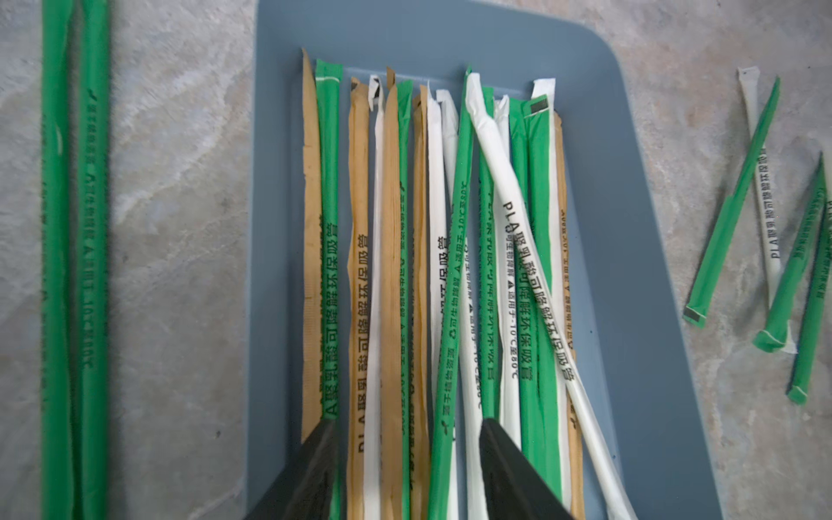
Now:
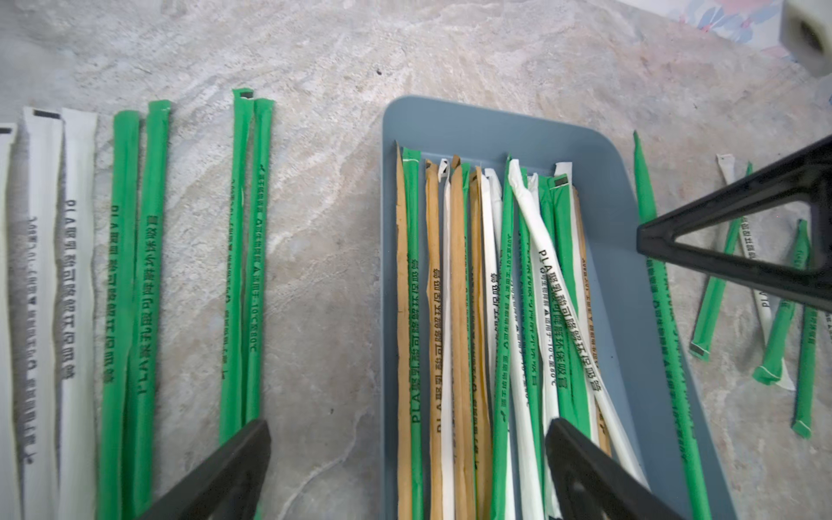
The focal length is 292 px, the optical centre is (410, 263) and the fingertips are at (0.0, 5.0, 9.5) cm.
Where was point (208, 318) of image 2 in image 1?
[21, 324]
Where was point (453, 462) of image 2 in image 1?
[379, 488]
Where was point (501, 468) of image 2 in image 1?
[440, 490]
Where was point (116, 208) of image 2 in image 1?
out of view
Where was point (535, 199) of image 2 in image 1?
[503, 132]
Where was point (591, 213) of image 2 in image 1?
[577, 149]
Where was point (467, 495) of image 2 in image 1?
out of view
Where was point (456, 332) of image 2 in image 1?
[386, 320]
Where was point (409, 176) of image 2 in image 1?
[325, 103]
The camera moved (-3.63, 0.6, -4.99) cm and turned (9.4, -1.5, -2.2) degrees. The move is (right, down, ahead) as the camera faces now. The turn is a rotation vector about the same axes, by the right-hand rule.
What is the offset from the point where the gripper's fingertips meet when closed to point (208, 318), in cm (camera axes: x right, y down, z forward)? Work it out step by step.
In image 1: (21, 324)
Lens distortion: small
With the camera's turn undone = (21, 324) rotated by (-9.4, 1.5, 2.2) degrees = (22, 358)
Shift in x = 22 − 208 = -186 px
Pixels from centre = 22 − 410 = -388 px
Depth = (focal length × move right − pixels from centre × move ahead) ÷ shift = (292 × (-3.63) − (-388) × (-4.99)) ÷ (-186) = (-1059.96 − 1936.12) ÷ (-186) = -2996.08 ÷ (-186) = 16.1 cm
Right of the camera ≈ -11.2 cm
Down from the camera ≈ 2.8 cm
Offset = (right, down, depth) − fingertips = (-11.2, 2.8, 16.1) − (0.0, 5.0, 9.5) = (-11.2, -2.2, 6.6) cm
Between the fingers? no
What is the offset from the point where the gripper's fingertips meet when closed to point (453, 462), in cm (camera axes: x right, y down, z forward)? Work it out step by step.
In image 1: (379, 488)
Lens distortion: small
With the camera's turn undone = (379, 488) rotated by (-9.4, 1.5, 2.2) degrees = (371, 574)
Shift in y = 574 − 462 = 112 px
Pixels from centre = 574 − 263 = 311 px
Depth = (focal length × move down − pixels from centre × move ahead) ÷ shift = (292 × 0.6 − 311 × (-4.99)) ÷ 112 = (175.2 − (-1551.89)) ÷ 112 = 1727.09 ÷ 112 = 15.4 cm
Right of the camera ≈ 2.2 cm
Down from the camera ≈ 9.8 cm
Offset = (right, down, depth) − fingertips = (2.2, 9.8, 15.4) − (0.0, 5.0, 9.5) = (2.2, 4.8, 5.9) cm
Between the fingers? no
